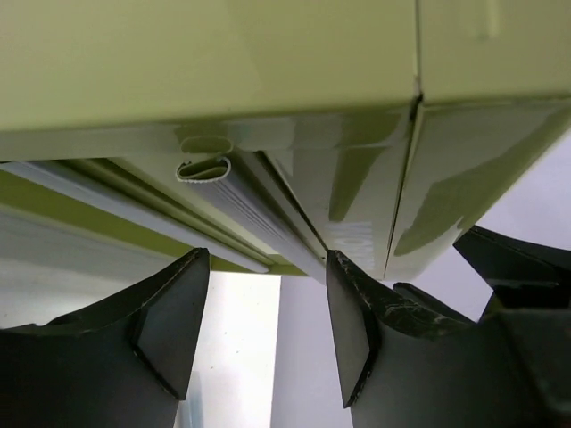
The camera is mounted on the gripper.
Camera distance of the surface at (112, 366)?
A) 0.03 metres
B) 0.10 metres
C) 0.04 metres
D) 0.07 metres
D) 0.07 metres
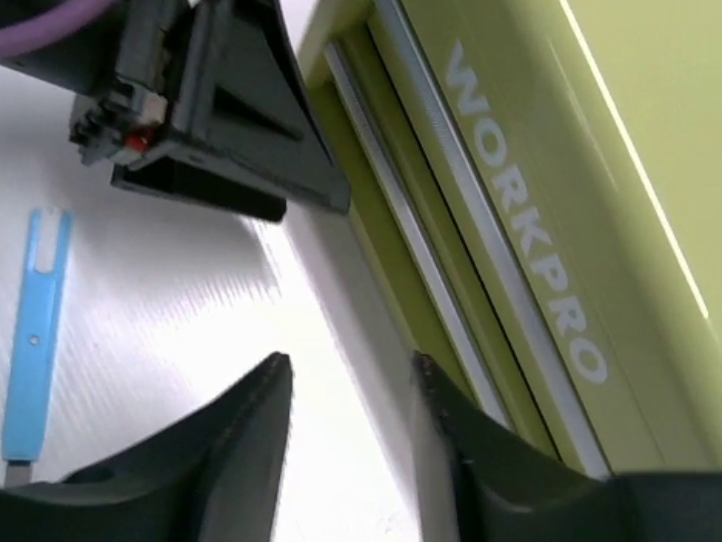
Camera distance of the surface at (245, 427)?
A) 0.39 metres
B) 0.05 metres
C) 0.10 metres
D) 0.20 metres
C) 0.10 metres
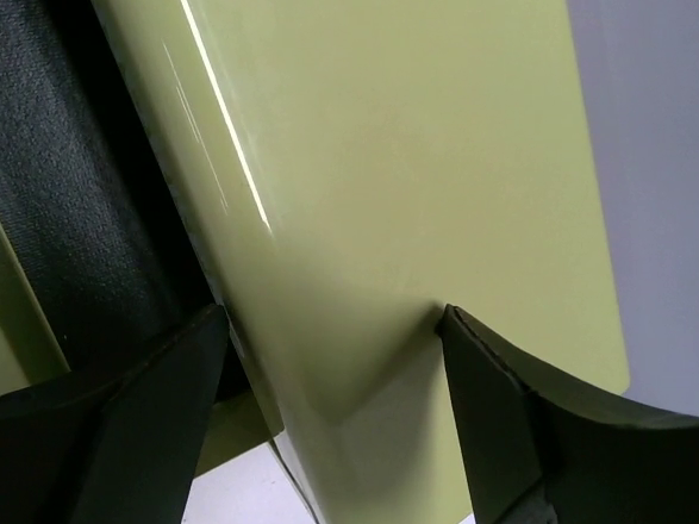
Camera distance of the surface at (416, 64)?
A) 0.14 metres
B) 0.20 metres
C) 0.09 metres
A) 0.14 metres
